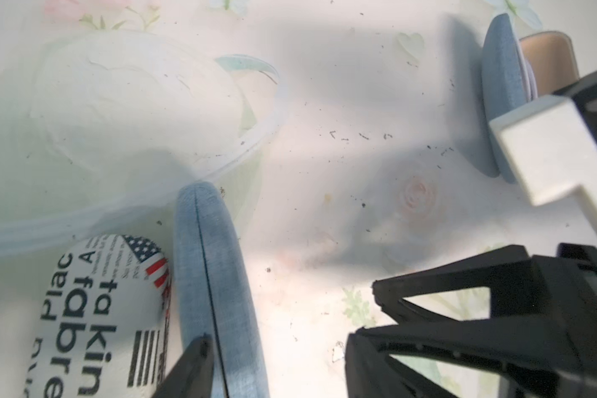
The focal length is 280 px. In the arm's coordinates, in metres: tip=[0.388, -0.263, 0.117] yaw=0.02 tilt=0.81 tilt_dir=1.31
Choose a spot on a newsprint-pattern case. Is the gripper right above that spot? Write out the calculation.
Newsprint-pattern case: pixel (92, 324)
Where the gripper would land: (236, 305)
Offset right in the picture ≈ -0.075 m
Offset up in the picture ≈ -0.002 m
Picture right, in the arm's axes = (cos(yaw), sin(yaw)) = (cos(0.02), sin(0.02)) = (1.000, 0.020)
Picture up, in the arm's axes = (-sin(yaw), cos(yaw)) = (-0.020, 1.000)
Move = offset right · picture right + offset up · picture up = -0.075 · (1.000, 0.020) + (-0.002) · (-0.020, 1.000) = (-0.075, -0.004) m
Goal = tip + move = (0.388, -0.263) + (-0.075, -0.004) = (0.313, -0.267) m
Distance to move = √((-0.075)² + (-0.004)²) = 0.075 m
Lined up (within 0.02 m)? 0.075 ≥ 0.02, so no
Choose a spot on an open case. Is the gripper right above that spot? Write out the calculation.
Open case: pixel (500, 97)
Where the gripper would land: (236, 305)
Offset right in the picture ≈ 0.228 m
Offset up in the picture ≈ 0.161 m
Picture right, in the arm's axes = (cos(yaw), sin(yaw)) = (cos(0.02), sin(0.02)) = (1.000, 0.020)
Picture up, in the arm's axes = (-sin(yaw), cos(yaw)) = (-0.020, 1.000)
Move = offset right · picture right + offset up · picture up = 0.228 · (1.000, 0.020) + 0.161 · (-0.020, 1.000) = (0.225, 0.166) m
Goal = tip + move = (0.388, -0.263) + (0.225, 0.166) = (0.613, -0.097) m
Distance to move = √(0.225² + 0.166²) = 0.280 m
Lined up (within 0.02 m)? 0.280 ≥ 0.02, so no
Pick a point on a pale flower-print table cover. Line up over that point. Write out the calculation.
Pale flower-print table cover: pixel (321, 84)
Where the gripper would land: (236, 305)
Offset right in the picture ≈ 0.069 m
Offset up in the picture ≈ 0.172 m
Picture right, in the arm's axes = (cos(yaw), sin(yaw)) = (cos(0.02), sin(0.02)) = (1.000, 0.020)
Picture up, in the arm's axes = (-sin(yaw), cos(yaw)) = (-0.020, 1.000)
Move = offset right · picture right + offset up · picture up = 0.069 · (1.000, 0.020) + 0.172 · (-0.020, 1.000) = (0.066, 0.173) m
Goal = tip + move = (0.388, -0.263) + (0.066, 0.173) = (0.454, -0.090) m
Distance to move = √(0.066² + 0.173²) = 0.185 m
Lined up before the move (within 0.02 m)? 0.185 ≥ 0.02, so no
